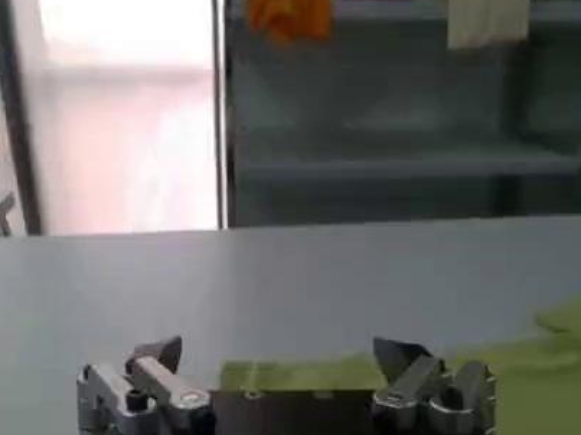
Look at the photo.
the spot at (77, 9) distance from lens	1.5 m.
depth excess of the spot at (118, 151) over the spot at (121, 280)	1.2 m.
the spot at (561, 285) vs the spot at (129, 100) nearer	The spot at (561, 285).
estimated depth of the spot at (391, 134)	1.4 m.
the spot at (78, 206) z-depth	1.7 m.
